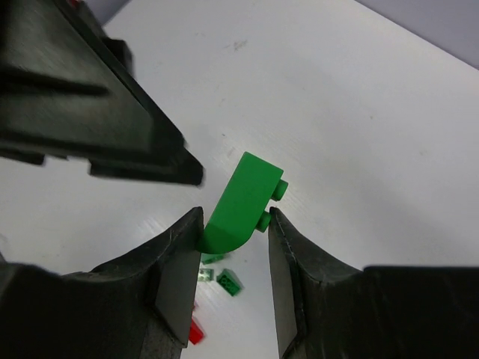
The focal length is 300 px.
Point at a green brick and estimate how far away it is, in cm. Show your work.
Position in the image: (255, 183)
Endpoints: (223, 253), (269, 163)
Apparent size = sqrt((269 - 223)**2 + (253 - 163)**2) = 101 px
Real size ~ 4.3 cm
Depth = focal length * real size / apparent size = 300 * 4.3 / 101 = 12.8 cm
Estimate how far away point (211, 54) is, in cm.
49.6
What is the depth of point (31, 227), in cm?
48.0
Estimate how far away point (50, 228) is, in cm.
47.2
